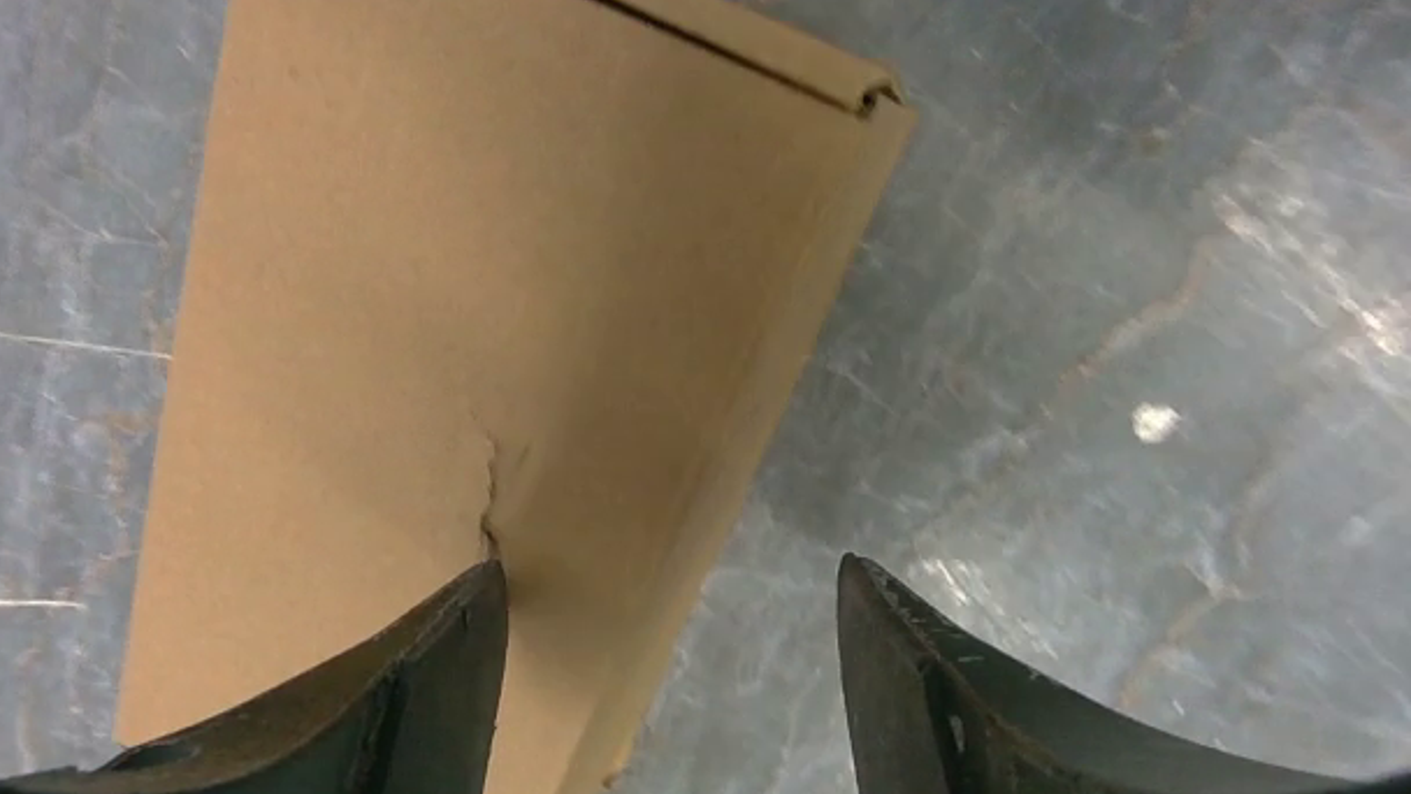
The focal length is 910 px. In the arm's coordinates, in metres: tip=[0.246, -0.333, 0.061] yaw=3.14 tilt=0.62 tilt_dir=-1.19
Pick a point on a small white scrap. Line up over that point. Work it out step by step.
Small white scrap: at (1156, 421)
Going straight down, the gripper lands at: (668, 587)
Error right in the picture ≈ 0.080 m
Error up in the picture ≈ 0.022 m
Picture right, in the arm's axes = (cos(yaw), sin(yaw)) = (cos(3.14), sin(3.14)) = (-1.000, 0.002)
Picture up, in the arm's axes = (-sin(yaw), cos(yaw)) = (-0.002, -1.000)
Move = error right × picture right + error up × picture up = 0.080 × (-1.000, 0.002) + 0.022 × (-0.002, -1.000) = (-0.080, -0.022) m
Target = tip + move = (0.246, -0.333) + (-0.080, -0.022) = (0.166, -0.355) m
Length of the move = √((-0.080)² + (-0.022)²) = 0.083 m
Lined up before moving (within 0.02 m)? 0.083 ≥ 0.02, so no
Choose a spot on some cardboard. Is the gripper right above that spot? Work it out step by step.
Cardboard: at (537, 200)
Going straight down, the gripper lands at: (668, 587)
Error right in the picture ≈ -0.015 m
Error up in the picture ≈ 0.061 m
Picture right, in the arm's axes = (cos(yaw), sin(yaw)) = (cos(3.14), sin(3.14)) = (-1.000, 0.002)
Picture up, in the arm's axes = (-sin(yaw), cos(yaw)) = (-0.002, -1.000)
Move = error right × picture right + error up × picture up = -0.015 × (-1.000, 0.002) + 0.061 × (-0.002, -1.000) = (0.015, -0.061) m
Target = tip + move = (0.246, -0.333) + (0.015, -0.061) = (0.261, -0.394) m
Length of the move = √(0.015² + (-0.061)²) = 0.063 m
Lined up (within 0.02 m)? 0.063 ≥ 0.02, so no
